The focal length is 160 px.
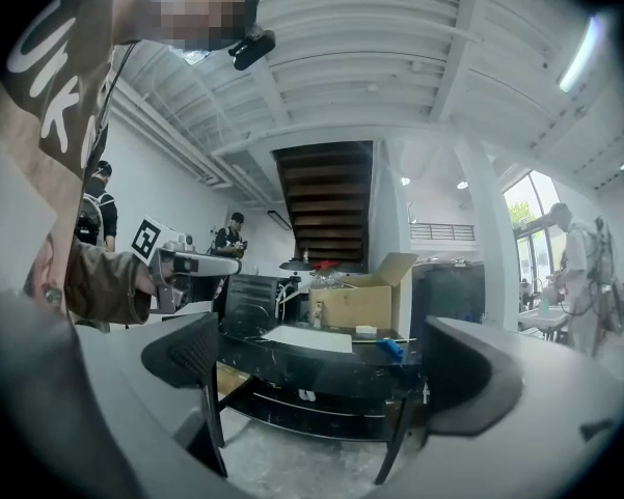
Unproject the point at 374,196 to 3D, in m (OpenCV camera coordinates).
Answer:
(1.012, -0.854, 2.356)

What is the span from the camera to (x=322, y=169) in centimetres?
204.2

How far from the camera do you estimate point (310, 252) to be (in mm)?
3305

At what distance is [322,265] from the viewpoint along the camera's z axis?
1297 mm

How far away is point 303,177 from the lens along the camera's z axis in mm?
2128

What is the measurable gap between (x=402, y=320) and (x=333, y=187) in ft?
6.244

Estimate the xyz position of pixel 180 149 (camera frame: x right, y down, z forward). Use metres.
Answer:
(-1.683, -1.247, 1.414)

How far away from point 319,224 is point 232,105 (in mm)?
2116

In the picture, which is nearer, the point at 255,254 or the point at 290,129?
the point at 290,129

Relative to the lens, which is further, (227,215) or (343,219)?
(227,215)

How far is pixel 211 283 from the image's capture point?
0.853 feet

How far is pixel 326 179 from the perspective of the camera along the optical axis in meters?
2.144

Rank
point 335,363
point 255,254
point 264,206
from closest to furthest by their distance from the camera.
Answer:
point 335,363
point 264,206
point 255,254

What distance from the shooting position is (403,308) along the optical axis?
43.27 inches

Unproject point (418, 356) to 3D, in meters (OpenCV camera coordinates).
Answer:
(0.434, 0.442, 0.500)

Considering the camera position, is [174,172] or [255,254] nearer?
[174,172]

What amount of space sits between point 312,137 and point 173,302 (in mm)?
1917

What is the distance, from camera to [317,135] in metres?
1.505

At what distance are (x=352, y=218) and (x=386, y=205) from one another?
3.084 ft

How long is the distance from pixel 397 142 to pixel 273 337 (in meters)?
2.205

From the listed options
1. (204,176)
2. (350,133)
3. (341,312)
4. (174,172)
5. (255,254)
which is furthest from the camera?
(255,254)

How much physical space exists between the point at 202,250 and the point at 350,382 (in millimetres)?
2785

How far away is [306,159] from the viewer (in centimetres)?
194.6
